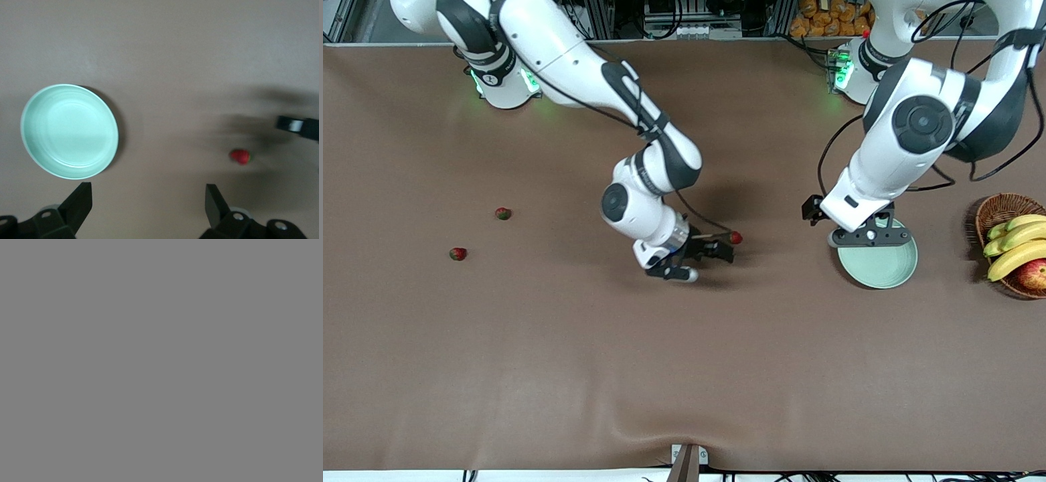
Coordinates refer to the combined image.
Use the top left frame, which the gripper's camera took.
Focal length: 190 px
<question>The plate at pixel column 69, row 131: offset from the fingertips, in the hand frame (cm)? Roughly is fine. Answer in JSON. Positive means right and down and forward.</question>
<answer>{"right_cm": -18, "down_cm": -2, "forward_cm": 25}</answer>
